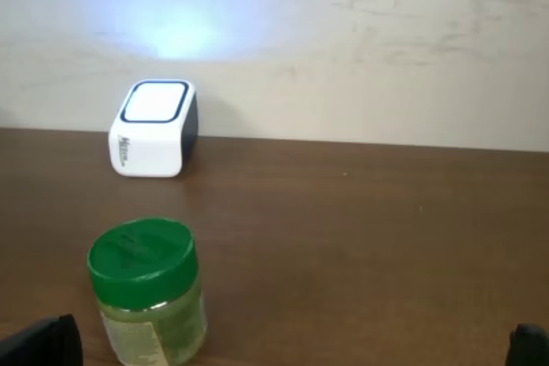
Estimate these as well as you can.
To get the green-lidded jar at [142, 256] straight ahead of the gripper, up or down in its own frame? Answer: down
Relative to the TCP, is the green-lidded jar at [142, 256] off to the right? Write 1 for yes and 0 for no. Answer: 0
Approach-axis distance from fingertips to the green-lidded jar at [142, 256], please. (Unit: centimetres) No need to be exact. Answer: 15
